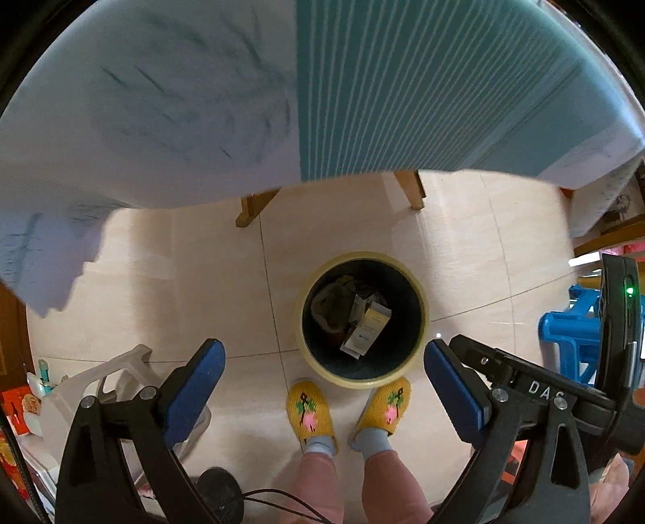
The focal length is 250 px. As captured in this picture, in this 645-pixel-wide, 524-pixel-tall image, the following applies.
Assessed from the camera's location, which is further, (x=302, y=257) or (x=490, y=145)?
(x=302, y=257)

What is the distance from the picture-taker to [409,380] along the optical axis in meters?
0.624

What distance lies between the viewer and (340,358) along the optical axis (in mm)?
526

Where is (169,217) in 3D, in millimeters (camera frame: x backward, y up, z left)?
(-657, 173, 476)

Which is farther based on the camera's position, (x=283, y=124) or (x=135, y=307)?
(x=135, y=307)

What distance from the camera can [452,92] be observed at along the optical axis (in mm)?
73

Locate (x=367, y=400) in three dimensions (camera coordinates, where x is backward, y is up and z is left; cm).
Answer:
(-62.0, -35.6, -12.7)

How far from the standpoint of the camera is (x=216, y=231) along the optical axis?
65.6 centimetres

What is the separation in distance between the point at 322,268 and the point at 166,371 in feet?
1.988

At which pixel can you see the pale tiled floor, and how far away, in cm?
(181, 290), 63.7 cm

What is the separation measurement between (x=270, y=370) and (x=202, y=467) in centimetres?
48.0

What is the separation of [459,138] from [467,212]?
707 millimetres

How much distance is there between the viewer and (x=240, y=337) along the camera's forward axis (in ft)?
2.069

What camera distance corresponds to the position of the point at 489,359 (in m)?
0.113

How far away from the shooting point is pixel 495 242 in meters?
0.678

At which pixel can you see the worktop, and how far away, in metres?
(241, 100), 0.070 metres

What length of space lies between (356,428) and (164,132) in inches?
28.80

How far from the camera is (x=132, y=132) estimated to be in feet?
0.205

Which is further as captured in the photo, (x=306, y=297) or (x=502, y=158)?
(x=306, y=297)
